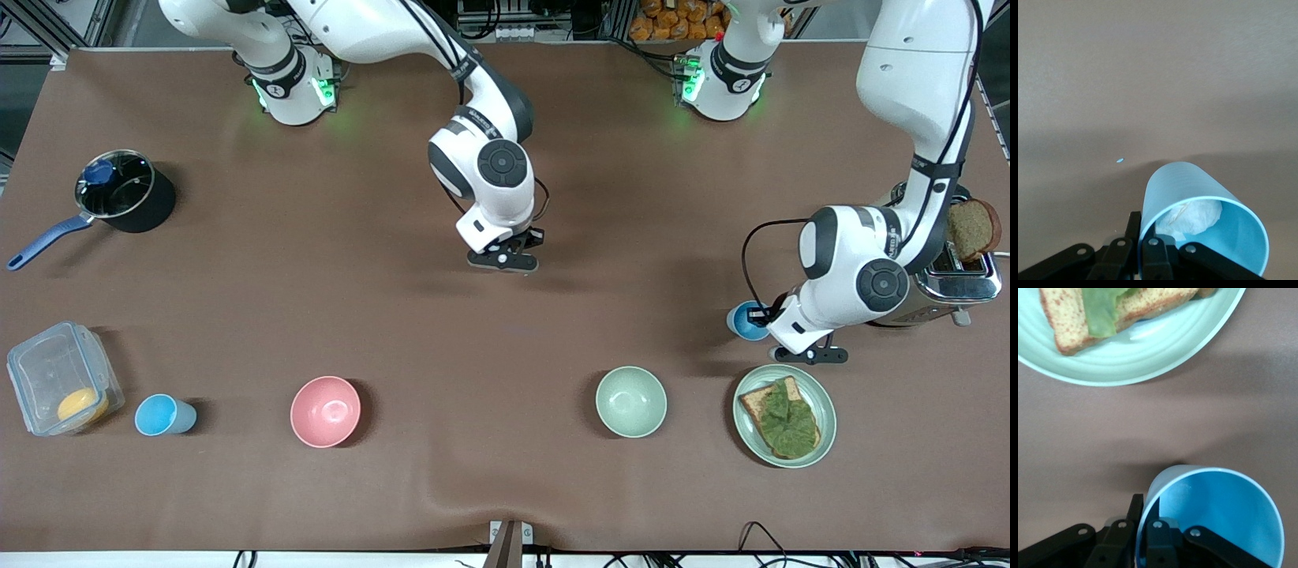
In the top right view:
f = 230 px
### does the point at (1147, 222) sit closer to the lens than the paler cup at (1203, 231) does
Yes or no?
yes

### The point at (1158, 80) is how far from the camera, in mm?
208 mm

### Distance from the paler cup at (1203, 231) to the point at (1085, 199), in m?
0.12 m

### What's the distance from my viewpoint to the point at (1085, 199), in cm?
23 cm

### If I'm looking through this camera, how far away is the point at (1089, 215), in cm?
24 cm

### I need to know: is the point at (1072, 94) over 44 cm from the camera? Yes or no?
no

